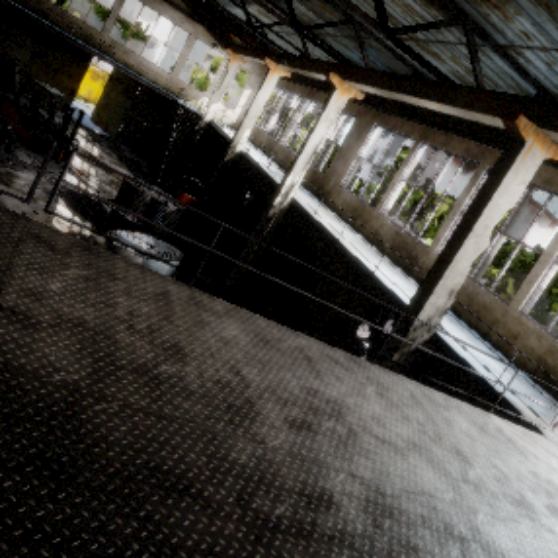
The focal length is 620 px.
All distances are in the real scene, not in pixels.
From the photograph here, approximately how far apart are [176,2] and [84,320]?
37649 mm

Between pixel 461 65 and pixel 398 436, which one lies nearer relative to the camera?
pixel 398 436

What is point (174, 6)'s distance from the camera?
124 feet

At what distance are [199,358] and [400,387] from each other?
8.88 ft

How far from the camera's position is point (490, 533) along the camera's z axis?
13.4ft

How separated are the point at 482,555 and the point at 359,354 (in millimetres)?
14352

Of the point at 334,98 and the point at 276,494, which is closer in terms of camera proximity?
the point at 276,494

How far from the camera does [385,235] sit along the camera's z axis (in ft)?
63.1

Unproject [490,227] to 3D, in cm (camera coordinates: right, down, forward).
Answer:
(359, -86, 1024)

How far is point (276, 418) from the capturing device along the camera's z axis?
164 inches

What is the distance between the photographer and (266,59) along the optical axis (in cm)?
2708

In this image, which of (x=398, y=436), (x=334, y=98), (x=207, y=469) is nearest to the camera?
(x=207, y=469)

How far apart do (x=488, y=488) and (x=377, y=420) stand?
109 cm

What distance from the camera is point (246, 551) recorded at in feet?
8.91

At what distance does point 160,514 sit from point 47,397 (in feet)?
2.81

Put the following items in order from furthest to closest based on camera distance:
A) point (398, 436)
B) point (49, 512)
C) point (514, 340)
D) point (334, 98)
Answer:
point (334, 98) > point (514, 340) > point (398, 436) > point (49, 512)

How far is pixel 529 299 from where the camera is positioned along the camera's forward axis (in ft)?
41.5

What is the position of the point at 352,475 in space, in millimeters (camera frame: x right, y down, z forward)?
(479, 1274, 3913)

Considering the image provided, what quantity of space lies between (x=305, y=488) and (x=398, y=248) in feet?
50.0

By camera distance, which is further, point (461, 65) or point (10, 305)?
point (461, 65)

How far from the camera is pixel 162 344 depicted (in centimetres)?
439

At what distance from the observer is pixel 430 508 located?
13.2 ft

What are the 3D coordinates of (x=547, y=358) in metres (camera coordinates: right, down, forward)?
(5.24, 1.55, 11.48)
